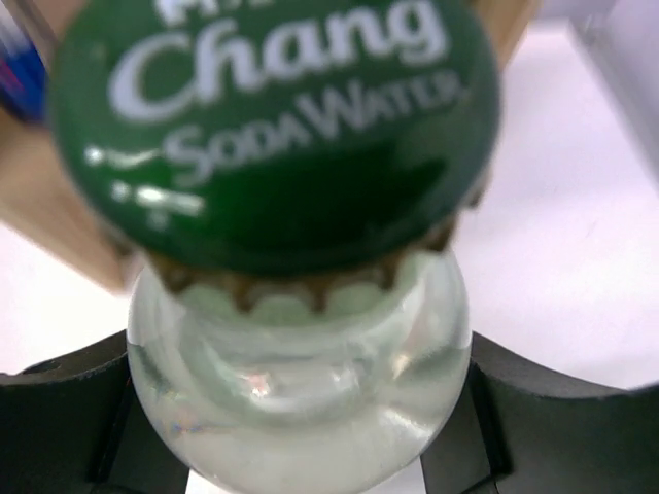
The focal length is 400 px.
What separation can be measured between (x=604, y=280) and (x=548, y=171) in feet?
0.54

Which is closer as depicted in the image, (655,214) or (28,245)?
(28,245)

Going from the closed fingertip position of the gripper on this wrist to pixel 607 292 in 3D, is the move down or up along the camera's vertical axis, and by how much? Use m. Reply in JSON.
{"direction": "down", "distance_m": 0.035}

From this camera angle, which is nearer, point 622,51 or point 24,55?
point 24,55

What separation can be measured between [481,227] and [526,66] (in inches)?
12.58

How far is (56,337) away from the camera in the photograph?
432 mm

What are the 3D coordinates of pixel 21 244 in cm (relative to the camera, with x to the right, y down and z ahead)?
(-36.4, -0.6, 47.3)

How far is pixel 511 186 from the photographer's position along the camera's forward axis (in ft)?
1.77

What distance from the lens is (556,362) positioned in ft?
1.47

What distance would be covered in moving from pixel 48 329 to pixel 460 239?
0.49 m

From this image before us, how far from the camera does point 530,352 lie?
1.477ft

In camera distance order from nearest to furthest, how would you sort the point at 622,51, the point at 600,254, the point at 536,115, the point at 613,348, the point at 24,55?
the point at 24,55 → the point at 613,348 → the point at 600,254 → the point at 536,115 → the point at 622,51

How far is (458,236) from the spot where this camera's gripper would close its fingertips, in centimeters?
39.7

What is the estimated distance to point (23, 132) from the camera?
0.913 ft

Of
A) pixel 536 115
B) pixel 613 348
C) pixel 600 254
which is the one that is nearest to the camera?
pixel 613 348

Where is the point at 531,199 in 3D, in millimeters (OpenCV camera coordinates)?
(272, -67, 535)

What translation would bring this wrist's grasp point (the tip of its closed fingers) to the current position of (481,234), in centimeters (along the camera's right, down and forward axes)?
(20.0, -3.7, 36.0)

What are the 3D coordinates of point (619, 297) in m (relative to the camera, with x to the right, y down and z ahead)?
(0.355, 0.059, 0.486)

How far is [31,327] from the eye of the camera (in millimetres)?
435

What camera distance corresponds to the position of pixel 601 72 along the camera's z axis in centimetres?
66.3

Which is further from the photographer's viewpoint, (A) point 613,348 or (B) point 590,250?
(B) point 590,250

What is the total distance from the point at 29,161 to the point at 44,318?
24.3 cm

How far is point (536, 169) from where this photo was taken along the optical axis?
55.6 centimetres

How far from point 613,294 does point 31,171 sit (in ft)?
1.97

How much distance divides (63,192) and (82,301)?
232 millimetres

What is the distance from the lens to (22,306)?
44.4cm

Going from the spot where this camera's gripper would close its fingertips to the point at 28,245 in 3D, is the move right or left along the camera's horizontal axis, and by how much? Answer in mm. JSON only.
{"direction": "left", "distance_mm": 349}
